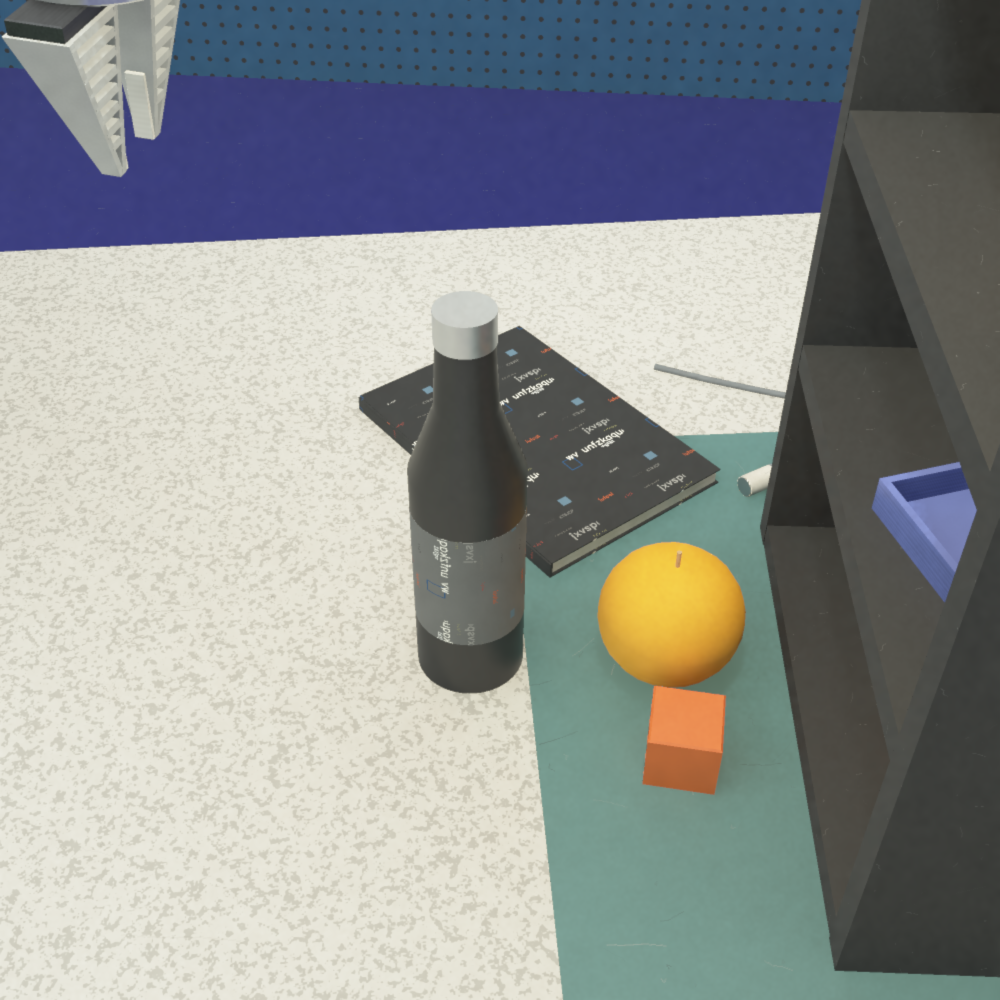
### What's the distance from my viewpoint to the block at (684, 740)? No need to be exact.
25 inches

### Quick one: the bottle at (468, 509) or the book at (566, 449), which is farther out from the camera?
The book

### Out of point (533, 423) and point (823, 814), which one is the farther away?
Point (533, 423)

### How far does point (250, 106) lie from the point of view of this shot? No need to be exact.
124 inches

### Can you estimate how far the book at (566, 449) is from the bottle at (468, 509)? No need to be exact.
9 inches

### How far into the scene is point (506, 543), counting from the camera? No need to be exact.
25 inches

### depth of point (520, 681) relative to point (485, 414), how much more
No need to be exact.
5 inches

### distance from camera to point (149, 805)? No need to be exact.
25 inches

